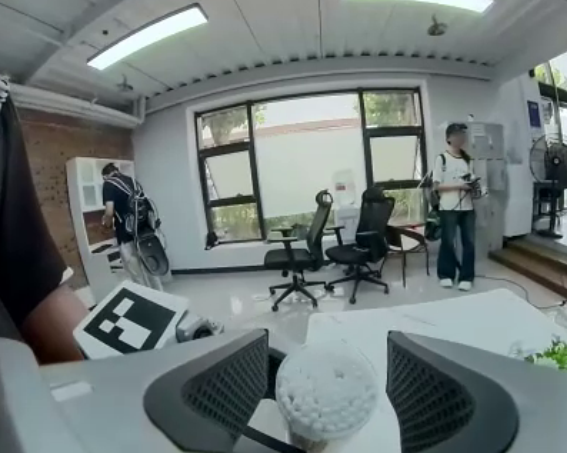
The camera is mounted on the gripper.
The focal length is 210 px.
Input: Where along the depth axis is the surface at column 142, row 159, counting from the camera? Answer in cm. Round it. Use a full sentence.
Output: The distance from the camera to the surface at column 142, row 159 is 333 cm.
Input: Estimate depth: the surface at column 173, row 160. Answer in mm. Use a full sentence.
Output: Along the camera's viewing axis, the surface at column 173, row 160 is 3243 mm out.
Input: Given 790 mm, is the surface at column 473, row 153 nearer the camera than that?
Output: no
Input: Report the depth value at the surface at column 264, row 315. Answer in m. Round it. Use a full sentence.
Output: Measured from the camera, the surface at column 264, row 315 is 2.06 m away.
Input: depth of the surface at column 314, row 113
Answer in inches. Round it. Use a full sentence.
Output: The distance from the camera to the surface at column 314, row 113 is 117 in.
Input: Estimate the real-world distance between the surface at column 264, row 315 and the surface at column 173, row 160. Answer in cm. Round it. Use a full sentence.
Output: The distance separating the surface at column 264, row 315 and the surface at column 173, row 160 is roughly 271 cm.
